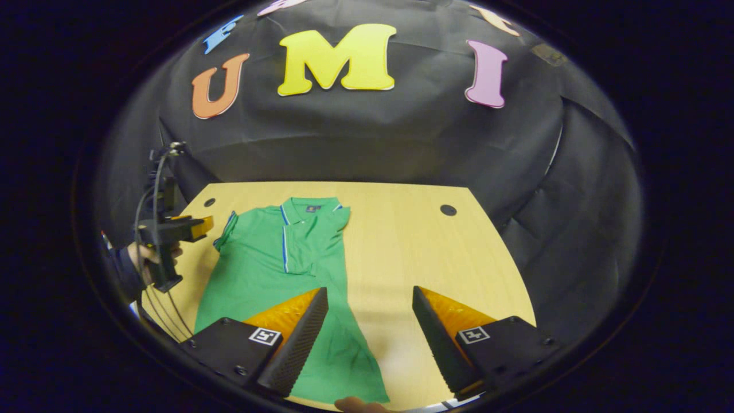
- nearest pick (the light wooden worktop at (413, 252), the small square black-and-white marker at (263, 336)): small square black-and-white marker
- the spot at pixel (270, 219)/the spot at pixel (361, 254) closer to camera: spot at pixel (361, 254)
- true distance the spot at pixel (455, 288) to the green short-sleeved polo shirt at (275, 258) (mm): 386
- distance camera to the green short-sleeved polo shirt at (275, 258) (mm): 360
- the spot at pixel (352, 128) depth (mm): 500
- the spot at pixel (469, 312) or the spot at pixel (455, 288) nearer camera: spot at pixel (469, 312)
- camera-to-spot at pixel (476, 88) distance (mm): 363
